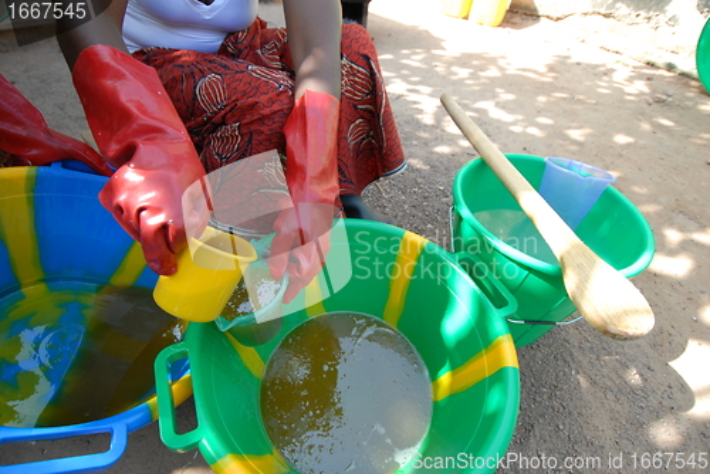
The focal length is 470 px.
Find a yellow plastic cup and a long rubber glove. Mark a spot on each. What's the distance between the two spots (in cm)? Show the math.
Yellow plastic cup: at (205, 276), depth ≈ 52.6 cm
Long rubber glove: at (144, 153), depth ≈ 53.6 cm
Offset across the image ≈ 15.6 cm
Depth offset = 53.6 − 52.6 = 1.0 cm
Distance = √(offset across the image² + depth offset²) = √(15.6² + 1.0²) = 15.6 cm
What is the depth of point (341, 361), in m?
0.771
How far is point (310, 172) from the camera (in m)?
0.628
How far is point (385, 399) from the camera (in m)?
0.729
